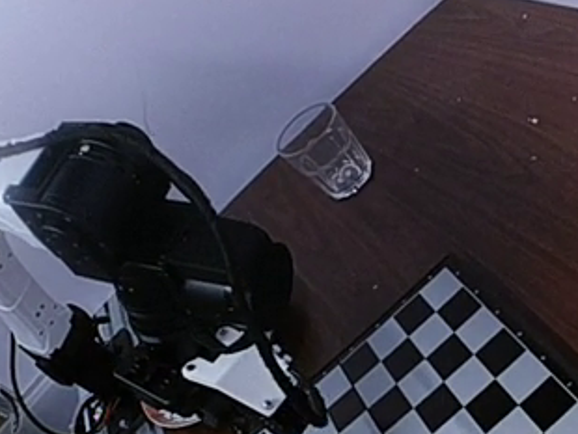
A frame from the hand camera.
[INFO] the surface at 517,75 → the surface at 509,364 length: 0.379m
[INFO] the surface at 517,75 camera depth: 0.680m
[INFO] distance from camera to the surface at 483,120: 0.666m
[INFO] camera depth of the surface at 455,215: 0.601m
